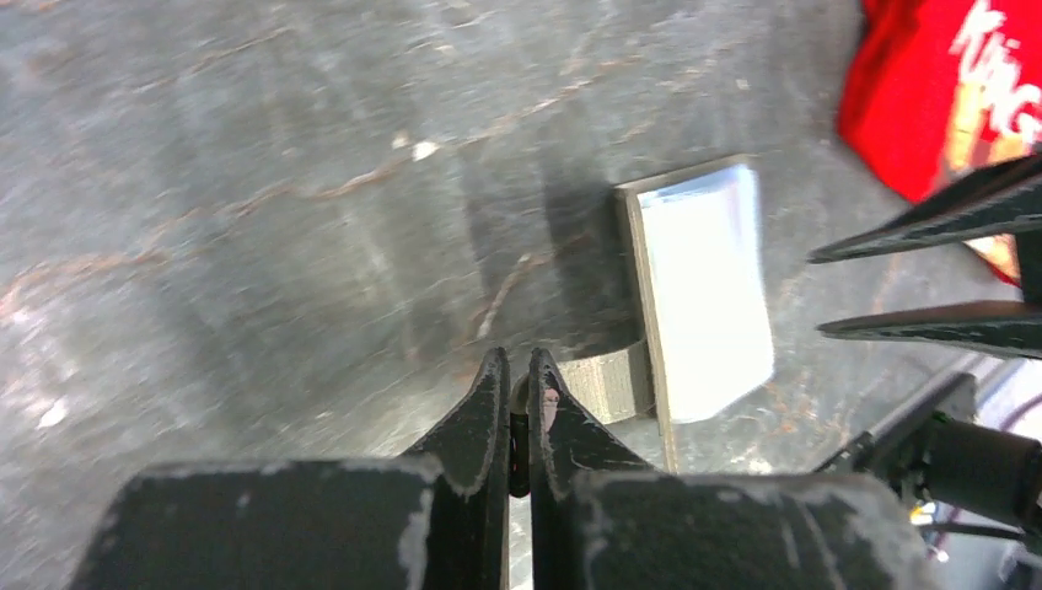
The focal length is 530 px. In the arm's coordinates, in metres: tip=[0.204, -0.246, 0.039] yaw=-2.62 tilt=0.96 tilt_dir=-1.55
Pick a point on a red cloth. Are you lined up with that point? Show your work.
Red cloth: pixel (943, 95)
Where the gripper would land if lowered vertically: (468, 346)
Offset right in the picture ≈ 0.358 m
Offset up in the picture ≈ 0.136 m
Picture right, in the arm's axes = (cos(yaw), sin(yaw)) = (cos(-2.62), sin(-2.62)) = (-0.867, -0.498)
Picture up, in the arm's axes = (-sin(yaw), cos(yaw)) = (0.498, -0.867)
Move = offset right * picture right + offset up * picture up = 0.358 * (-0.867, -0.498) + 0.136 * (0.498, -0.867) = (-0.243, -0.296) m
Target = tip + move = (0.204, -0.246) + (-0.243, -0.296) = (-0.039, -0.542) m
Length of the move = sqrt((-0.243)^2 + (-0.296)^2) = 0.383 m
Lined up (within 0.02 m)? 0.383 >= 0.02, so no
